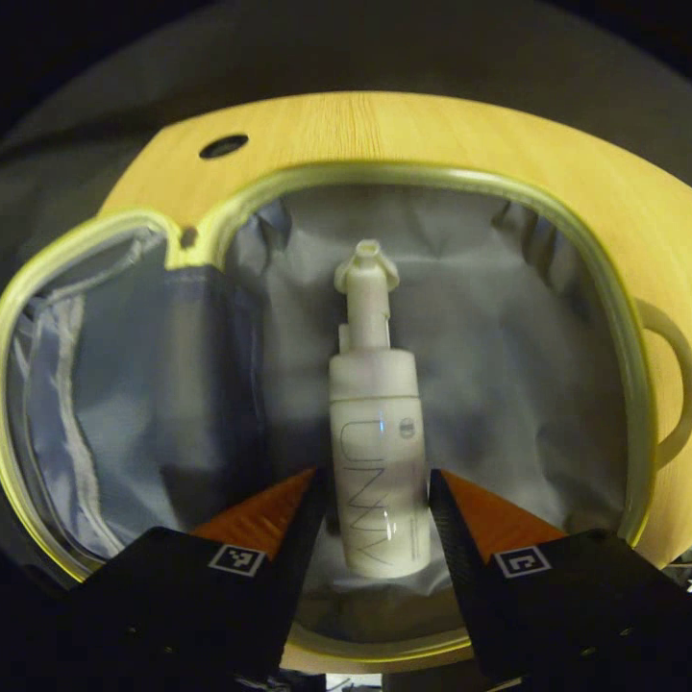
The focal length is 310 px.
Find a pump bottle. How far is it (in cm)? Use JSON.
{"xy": [377, 461], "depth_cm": 12.0}
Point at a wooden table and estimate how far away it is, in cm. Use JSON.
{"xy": [437, 130], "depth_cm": 27.0}
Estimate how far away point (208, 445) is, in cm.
10.5
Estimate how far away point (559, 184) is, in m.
0.272
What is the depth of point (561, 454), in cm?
15.9
